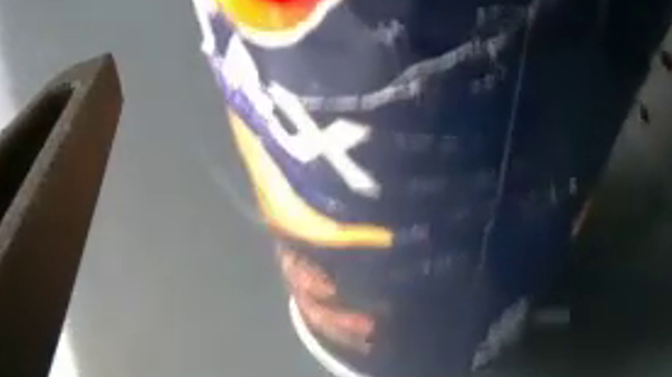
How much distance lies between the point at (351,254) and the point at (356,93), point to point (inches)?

1.7 in or so.

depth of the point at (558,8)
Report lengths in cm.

Looks like 7.6 cm.

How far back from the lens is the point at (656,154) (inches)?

Looks like 8.8 in.

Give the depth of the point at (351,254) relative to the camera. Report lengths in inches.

5.0 in.

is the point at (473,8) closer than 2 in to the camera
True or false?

false

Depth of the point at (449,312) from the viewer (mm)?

Roughly 150 mm.

